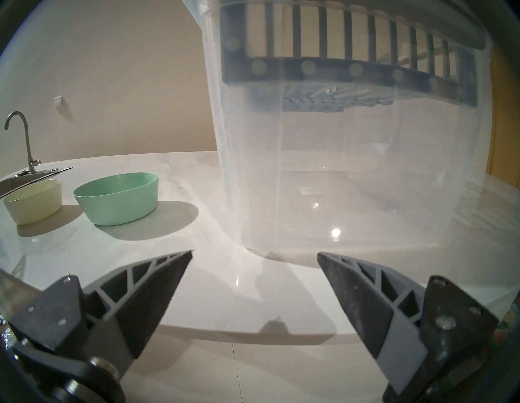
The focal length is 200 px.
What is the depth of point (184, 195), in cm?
34.6
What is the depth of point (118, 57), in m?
0.974
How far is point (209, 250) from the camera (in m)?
0.193
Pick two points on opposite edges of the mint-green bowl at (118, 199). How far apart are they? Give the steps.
True span ≈ 9.8 cm
Edges: (81, 206), (157, 191)
Span in the image = √((157 - 81)² + (206 - 191)²) = 77 px
